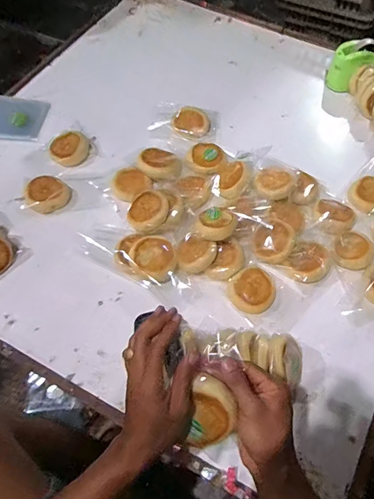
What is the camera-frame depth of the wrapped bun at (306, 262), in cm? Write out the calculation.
Edge pixels: (282, 264), (330, 264)
True size parallel to the image plane ≈ 10.3 cm
Size in the image = 330 - 282 = 48 px
Focal length ≈ 370 px
Depth = focal length · true size / size in the image = 370 · 10.3 / 48 = 79.4 cm
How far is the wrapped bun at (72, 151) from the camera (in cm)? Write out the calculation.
Edge pixels: (48, 148), (91, 148)
True size parallel to the image plane ≈ 11.2 cm
Size in the image = 91 - 48 = 43 px
Depth = focal length · true size / size in the image = 370 · 11.2 / 43 = 96.4 cm
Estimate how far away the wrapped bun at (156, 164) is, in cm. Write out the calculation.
Edge pixels: (136, 164), (182, 164)
True size parallel to the image plane ≈ 11.3 cm
Size in the image = 182 - 136 = 46 px
Depth = focal length · true size / size in the image = 370 · 11.3 / 46 = 90.9 cm
